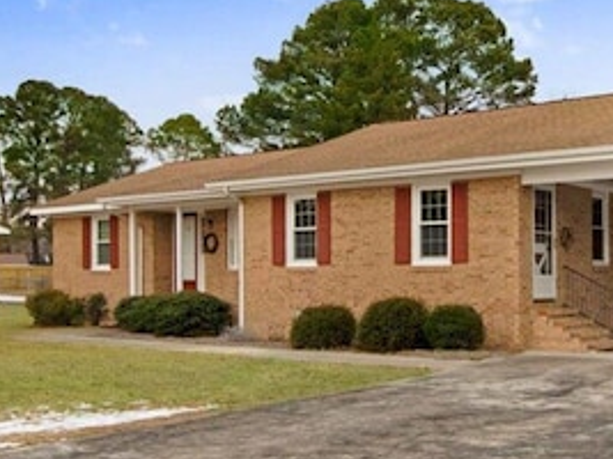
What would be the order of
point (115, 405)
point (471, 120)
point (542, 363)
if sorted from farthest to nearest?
1. point (471, 120)
2. point (542, 363)
3. point (115, 405)

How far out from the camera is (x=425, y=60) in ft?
123

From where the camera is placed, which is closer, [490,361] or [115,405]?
[115,405]

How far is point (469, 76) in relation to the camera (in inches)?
1483

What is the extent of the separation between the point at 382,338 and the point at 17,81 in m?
45.8

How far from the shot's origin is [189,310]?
20.0 m

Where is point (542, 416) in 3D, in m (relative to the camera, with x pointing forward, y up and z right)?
(9.00, -1.94, 2.45)

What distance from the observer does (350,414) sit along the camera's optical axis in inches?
380

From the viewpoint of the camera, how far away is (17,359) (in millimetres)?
16337

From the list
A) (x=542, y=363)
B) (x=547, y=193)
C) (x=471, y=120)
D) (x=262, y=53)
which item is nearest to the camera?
(x=542, y=363)

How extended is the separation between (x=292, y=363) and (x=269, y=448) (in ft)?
21.0

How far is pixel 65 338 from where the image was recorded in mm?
20705

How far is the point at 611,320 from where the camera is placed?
663 inches

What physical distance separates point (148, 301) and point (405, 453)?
14191 mm

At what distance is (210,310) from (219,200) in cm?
285

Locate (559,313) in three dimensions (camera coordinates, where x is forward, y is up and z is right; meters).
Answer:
(15.21, -1.47, 4.42)

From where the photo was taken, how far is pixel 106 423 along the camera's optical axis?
9.82 metres

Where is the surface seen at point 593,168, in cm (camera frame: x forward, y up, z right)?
(1408, 99, 468)

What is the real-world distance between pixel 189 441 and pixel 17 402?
3.75m

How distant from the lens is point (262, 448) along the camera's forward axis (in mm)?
8027

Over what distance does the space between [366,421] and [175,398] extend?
3.08 metres

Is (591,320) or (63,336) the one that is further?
(63,336)

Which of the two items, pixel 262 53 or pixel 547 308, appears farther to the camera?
pixel 262 53
